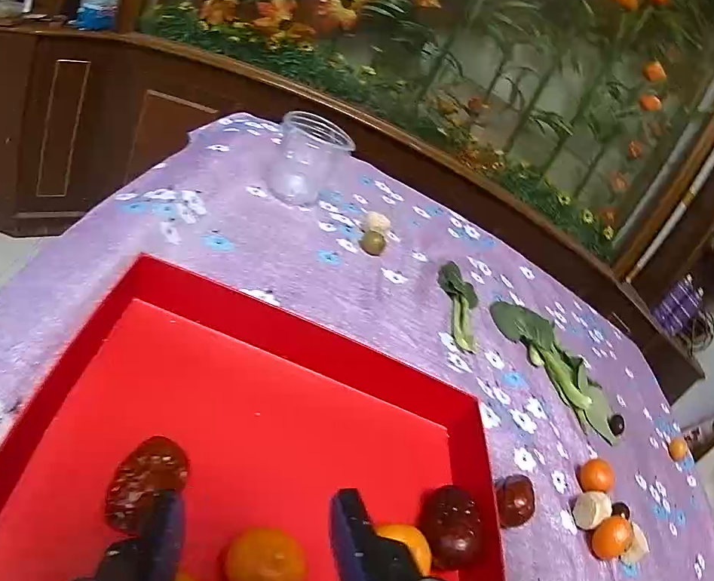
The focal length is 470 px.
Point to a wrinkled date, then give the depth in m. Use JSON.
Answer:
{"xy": [146, 480], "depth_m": 0.153}

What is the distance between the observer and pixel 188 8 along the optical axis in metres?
1.139

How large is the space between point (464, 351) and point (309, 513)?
249 millimetres

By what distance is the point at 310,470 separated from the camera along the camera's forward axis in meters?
0.224

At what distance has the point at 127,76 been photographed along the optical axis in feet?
3.787

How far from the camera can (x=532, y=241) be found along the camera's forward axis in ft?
4.747

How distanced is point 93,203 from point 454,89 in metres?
1.218

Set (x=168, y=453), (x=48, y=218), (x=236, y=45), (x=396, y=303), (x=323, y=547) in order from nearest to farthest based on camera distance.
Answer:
1. (x=168, y=453)
2. (x=323, y=547)
3. (x=396, y=303)
4. (x=236, y=45)
5. (x=48, y=218)

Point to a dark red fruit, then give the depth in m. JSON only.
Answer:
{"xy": [451, 524], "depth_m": 0.212}

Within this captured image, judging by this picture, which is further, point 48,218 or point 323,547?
point 48,218

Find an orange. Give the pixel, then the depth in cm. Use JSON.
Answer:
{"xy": [266, 576], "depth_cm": 14.7}

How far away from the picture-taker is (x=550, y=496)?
0.315 meters

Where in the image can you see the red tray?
(314,324)

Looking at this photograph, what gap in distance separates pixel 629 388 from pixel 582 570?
17.61 inches

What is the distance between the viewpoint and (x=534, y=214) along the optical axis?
4.663ft

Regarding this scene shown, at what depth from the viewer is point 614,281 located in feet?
4.895

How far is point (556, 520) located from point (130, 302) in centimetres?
33.6

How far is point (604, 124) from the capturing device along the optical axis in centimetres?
134.4

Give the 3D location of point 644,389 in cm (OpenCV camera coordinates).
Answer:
(50.0, 13.6, 67.1)

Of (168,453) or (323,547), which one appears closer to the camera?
(168,453)

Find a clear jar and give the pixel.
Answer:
(308, 168)

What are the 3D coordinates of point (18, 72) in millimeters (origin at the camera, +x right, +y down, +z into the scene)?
(-891, -688, 960)
